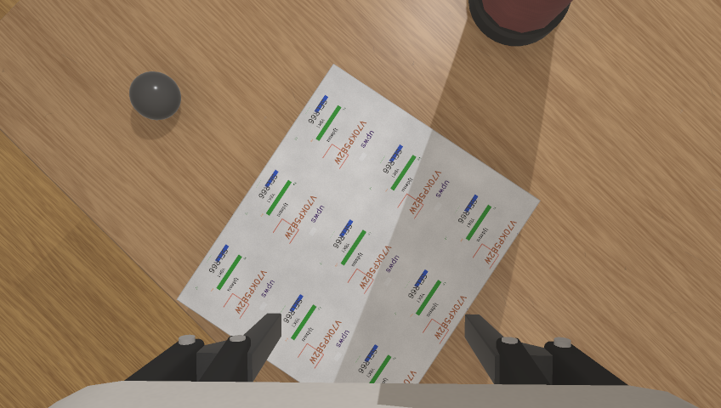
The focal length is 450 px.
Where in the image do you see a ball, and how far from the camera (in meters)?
[155, 95], 0.386 meters

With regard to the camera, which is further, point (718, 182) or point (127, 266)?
point (127, 266)

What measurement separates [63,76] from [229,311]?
280 mm

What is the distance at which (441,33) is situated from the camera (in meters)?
0.42

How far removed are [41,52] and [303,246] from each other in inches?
12.59

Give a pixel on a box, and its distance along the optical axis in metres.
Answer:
[359, 241], 0.370 metres

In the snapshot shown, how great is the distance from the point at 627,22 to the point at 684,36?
0.182ft

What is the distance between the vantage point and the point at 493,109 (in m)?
0.42

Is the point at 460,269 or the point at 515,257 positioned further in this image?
the point at 515,257

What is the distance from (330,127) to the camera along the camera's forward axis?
371mm

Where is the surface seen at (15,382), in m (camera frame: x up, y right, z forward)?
(-0.436, -0.844, 1.100)

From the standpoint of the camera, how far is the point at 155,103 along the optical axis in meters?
0.39

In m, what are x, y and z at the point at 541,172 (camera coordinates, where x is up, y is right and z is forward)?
(0.030, 0.170, 0.422)

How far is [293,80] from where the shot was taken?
426 millimetres

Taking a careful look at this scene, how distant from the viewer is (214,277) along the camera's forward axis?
37.2 centimetres

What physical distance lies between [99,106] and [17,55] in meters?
0.09

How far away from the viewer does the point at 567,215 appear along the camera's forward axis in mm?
422

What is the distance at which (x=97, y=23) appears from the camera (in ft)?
1.41

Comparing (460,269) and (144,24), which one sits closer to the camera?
(460,269)
